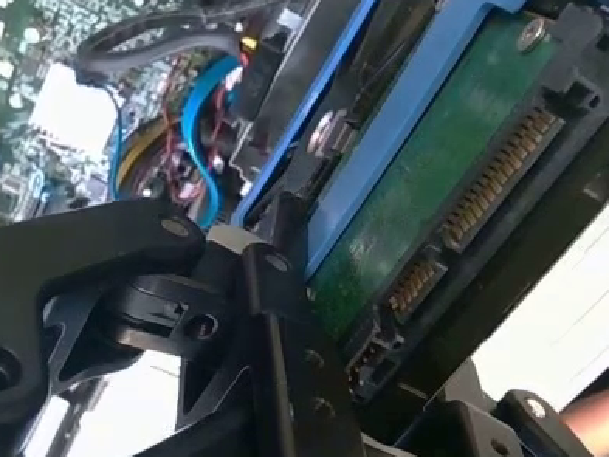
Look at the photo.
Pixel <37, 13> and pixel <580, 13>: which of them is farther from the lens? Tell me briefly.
The more distant is pixel <37, 13>.

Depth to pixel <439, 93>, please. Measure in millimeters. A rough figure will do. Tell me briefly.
Somewhere near 120 mm.

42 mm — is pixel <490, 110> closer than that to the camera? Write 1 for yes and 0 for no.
0

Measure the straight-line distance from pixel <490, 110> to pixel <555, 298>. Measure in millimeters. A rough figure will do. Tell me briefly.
Best guess: 392 mm.

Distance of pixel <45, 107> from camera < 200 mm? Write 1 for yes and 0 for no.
0

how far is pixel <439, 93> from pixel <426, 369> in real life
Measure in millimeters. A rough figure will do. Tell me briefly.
roughly 52 mm

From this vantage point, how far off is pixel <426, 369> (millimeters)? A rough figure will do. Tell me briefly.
About 108 mm from the camera.

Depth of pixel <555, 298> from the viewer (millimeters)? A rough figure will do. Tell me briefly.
Its depth is about 454 mm.

